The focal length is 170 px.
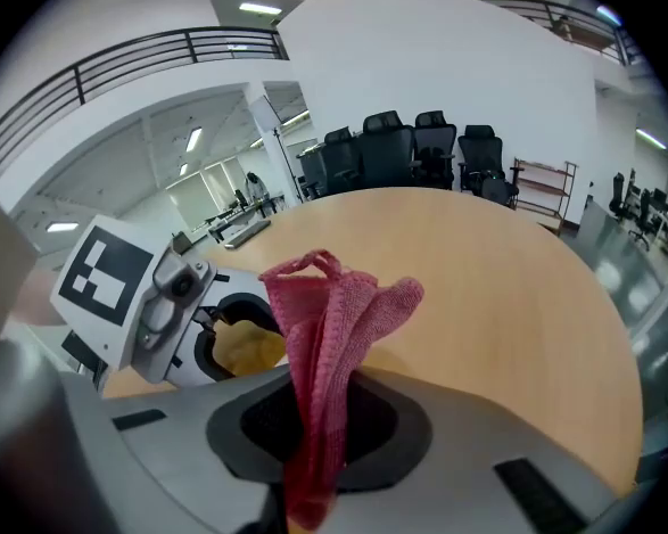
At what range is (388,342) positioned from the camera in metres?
0.156

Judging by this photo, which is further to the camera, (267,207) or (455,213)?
(267,207)

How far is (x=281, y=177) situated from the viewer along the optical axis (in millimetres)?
2544

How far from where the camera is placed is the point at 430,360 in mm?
131

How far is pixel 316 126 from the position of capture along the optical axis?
8.642ft

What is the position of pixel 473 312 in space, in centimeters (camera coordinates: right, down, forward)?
(15.1, 4.7, 15.5)

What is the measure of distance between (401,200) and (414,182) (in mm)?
1199

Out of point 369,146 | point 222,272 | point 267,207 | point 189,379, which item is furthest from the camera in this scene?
point 267,207

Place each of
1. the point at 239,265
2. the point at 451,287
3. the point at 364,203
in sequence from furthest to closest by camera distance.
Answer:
1. the point at 364,203
2. the point at 239,265
3. the point at 451,287

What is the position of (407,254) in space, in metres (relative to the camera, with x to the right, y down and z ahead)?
(0.116, -0.020, 0.261)

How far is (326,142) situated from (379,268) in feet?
7.227

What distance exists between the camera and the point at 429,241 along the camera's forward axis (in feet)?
0.896

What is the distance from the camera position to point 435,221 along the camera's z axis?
0.323 metres

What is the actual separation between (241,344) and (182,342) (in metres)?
0.120

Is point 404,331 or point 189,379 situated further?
point 404,331

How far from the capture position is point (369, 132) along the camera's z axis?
1.369 metres

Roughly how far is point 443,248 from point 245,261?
1.370ft

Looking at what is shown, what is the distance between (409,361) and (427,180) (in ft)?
6.833

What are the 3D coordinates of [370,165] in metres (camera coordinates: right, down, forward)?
(0.361, -0.988, 1.552)

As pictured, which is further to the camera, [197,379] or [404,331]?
[404,331]

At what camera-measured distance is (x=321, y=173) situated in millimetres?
2196

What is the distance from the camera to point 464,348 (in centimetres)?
12.9

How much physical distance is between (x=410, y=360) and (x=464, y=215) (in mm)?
339
